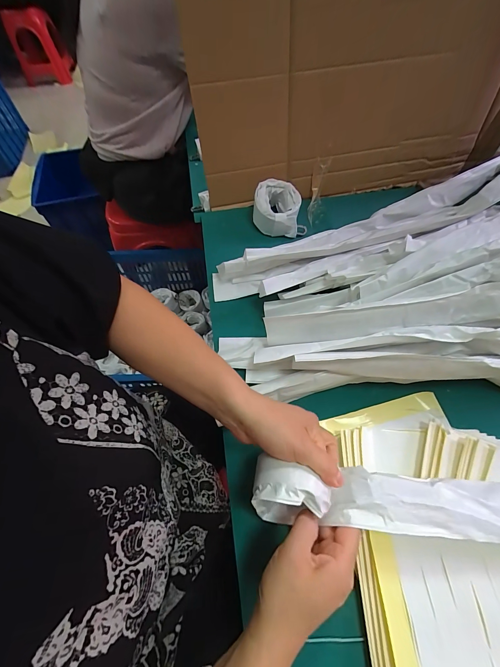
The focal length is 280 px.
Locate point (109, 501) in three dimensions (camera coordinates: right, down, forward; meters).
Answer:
(-0.096, 0.114, 0.192)

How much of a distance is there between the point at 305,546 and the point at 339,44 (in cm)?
68.4

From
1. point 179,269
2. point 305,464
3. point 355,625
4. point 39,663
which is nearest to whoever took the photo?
point 39,663

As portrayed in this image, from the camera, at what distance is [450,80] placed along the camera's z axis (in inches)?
20.52

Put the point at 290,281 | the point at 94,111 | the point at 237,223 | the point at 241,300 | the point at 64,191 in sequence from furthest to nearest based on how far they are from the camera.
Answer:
the point at 64,191, the point at 94,111, the point at 237,223, the point at 241,300, the point at 290,281

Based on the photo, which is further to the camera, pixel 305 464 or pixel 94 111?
pixel 94 111

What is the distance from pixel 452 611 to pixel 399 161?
72.8 centimetres

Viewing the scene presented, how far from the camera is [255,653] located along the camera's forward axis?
0.682ft

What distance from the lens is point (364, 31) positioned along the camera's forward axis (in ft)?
1.48

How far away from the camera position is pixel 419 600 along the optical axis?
268 mm

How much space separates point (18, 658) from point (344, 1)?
2.347ft

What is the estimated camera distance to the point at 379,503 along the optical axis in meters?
0.26

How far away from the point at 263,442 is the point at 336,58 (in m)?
0.62

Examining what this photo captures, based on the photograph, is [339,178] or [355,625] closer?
[355,625]

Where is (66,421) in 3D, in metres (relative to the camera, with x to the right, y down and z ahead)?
(-0.121, 0.058, 0.186)

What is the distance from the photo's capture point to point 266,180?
0.55 m

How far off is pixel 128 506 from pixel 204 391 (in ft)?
0.36

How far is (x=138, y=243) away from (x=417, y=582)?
1.12 metres

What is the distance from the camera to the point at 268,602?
0.22m

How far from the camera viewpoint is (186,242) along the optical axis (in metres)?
1.06

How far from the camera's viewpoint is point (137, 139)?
2.594 ft

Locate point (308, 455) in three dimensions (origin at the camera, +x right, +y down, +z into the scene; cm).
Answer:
(5.2, 10.8, 24.9)
